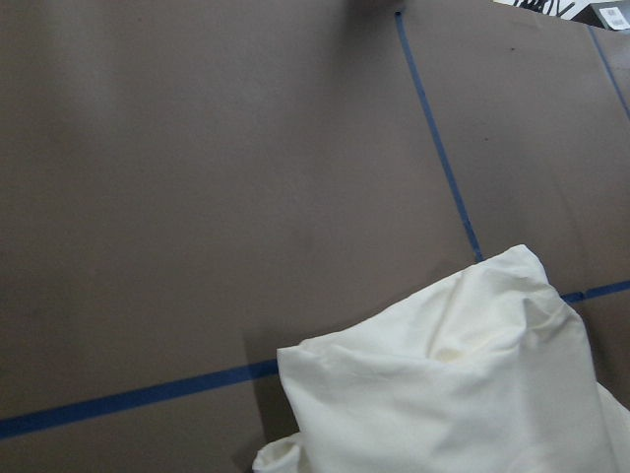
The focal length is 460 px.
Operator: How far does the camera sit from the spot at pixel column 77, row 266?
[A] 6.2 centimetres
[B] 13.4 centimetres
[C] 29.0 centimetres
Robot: C
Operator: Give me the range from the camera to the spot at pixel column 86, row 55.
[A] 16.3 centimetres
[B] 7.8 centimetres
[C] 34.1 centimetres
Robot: C
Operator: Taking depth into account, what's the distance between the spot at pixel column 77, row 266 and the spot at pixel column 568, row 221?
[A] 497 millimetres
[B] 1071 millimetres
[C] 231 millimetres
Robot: A
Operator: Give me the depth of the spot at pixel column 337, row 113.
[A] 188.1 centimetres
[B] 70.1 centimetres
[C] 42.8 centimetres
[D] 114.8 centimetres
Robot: C
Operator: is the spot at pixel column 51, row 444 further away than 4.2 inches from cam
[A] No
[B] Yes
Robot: B
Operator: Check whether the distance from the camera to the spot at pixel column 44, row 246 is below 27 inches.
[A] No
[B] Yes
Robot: B
